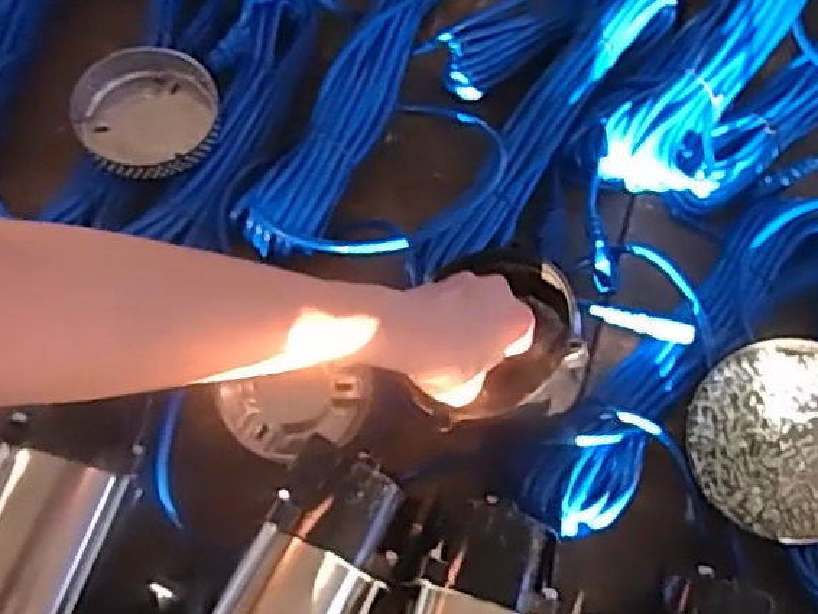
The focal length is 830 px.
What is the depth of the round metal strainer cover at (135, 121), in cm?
65.0
